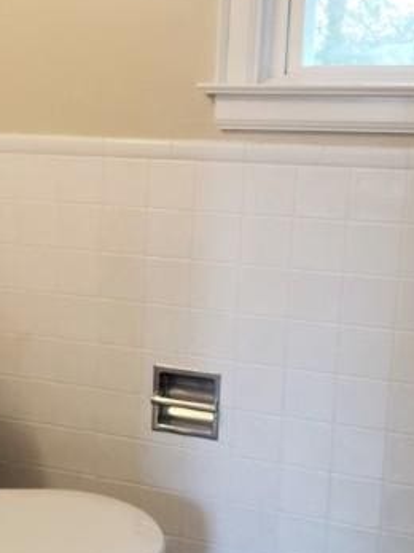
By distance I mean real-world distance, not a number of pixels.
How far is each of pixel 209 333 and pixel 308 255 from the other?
30 cm

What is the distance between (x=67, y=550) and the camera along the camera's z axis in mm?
1525

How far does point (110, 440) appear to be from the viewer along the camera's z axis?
2.01 meters

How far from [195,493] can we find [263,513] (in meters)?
0.17

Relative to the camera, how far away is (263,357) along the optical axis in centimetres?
188

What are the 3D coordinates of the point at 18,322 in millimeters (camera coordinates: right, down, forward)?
(-487, 119, 2029)

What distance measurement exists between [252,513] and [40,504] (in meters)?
0.53

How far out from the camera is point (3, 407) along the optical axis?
2.07 metres

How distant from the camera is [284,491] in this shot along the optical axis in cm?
191

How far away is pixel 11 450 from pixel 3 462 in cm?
4

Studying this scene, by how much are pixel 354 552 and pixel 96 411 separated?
69cm

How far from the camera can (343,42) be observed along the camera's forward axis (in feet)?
5.95

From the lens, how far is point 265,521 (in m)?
1.94

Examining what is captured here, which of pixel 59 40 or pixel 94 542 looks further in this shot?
pixel 59 40

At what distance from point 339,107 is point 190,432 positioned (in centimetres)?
83

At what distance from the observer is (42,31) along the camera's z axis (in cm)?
190

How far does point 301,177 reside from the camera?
5.91ft

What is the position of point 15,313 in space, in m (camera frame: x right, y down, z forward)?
(-0.49, 0.09, 2.03)

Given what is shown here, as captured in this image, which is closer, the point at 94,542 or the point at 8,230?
the point at 94,542

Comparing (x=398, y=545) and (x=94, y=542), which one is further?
(x=398, y=545)

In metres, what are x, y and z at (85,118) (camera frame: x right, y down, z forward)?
(-0.29, -0.38, 1.91)
